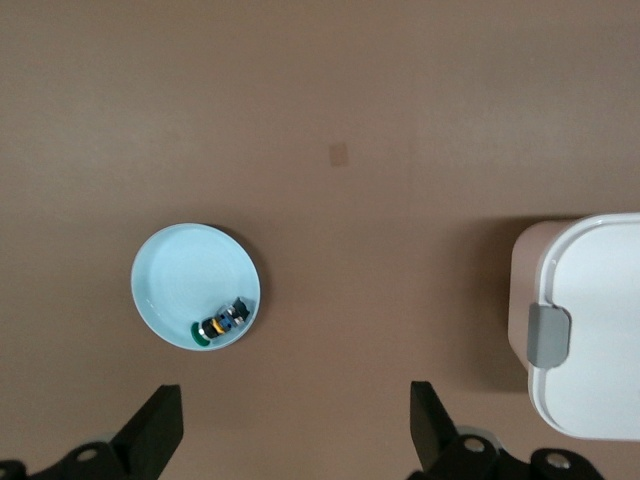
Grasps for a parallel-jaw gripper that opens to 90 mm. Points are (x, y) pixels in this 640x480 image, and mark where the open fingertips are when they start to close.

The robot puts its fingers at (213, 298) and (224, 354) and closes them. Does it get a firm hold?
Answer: Yes

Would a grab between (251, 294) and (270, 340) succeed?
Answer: No

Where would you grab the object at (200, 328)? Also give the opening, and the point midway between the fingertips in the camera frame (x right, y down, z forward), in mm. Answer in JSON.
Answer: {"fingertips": [[212, 305], [242, 342]], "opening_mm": 69, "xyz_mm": [-137, 115, 556]}

